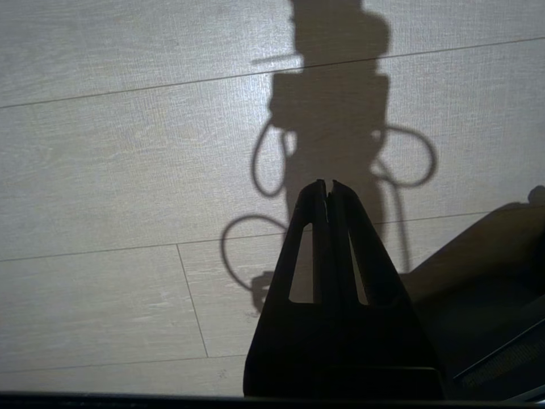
Q1. Is point <97, 257> nearer the camera than point <502, 385> is? Return a boolean.
A1. False

Q2. What is the distance between the camera and point <199, 281>, in inches?
A2. 20.2 inches.

Q3. Tell me how far into the scene point <116, 355> sits, measured from the camera. Give it in inches.
A3. 22.8 inches.

